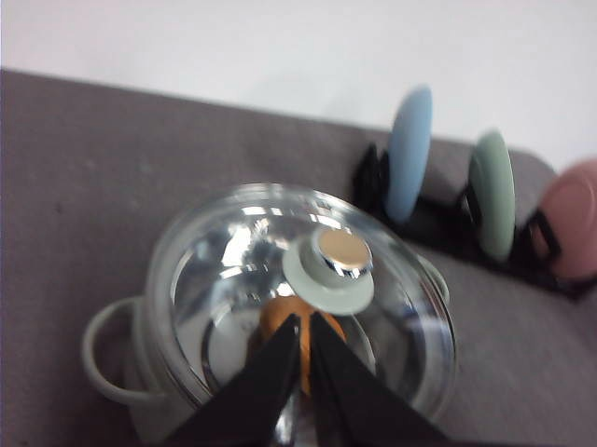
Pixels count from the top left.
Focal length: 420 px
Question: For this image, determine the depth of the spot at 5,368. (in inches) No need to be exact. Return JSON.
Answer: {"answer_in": 14}

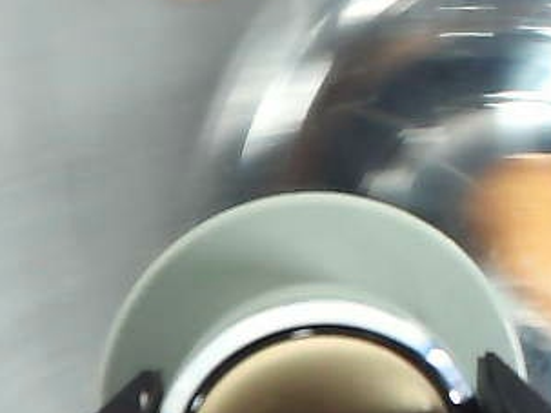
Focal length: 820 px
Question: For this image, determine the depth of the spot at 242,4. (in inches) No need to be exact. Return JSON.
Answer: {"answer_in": 16}

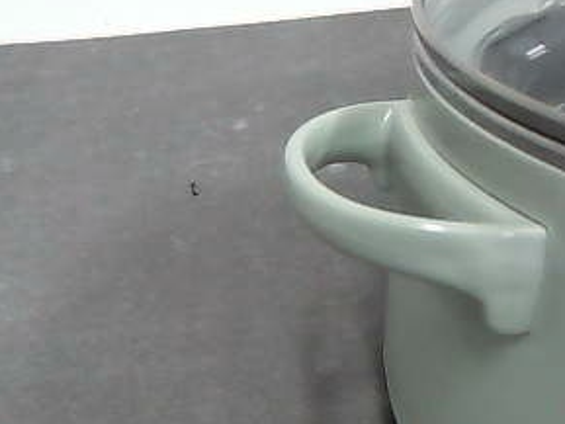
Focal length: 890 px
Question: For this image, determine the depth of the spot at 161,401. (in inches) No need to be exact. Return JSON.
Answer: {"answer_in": 13}

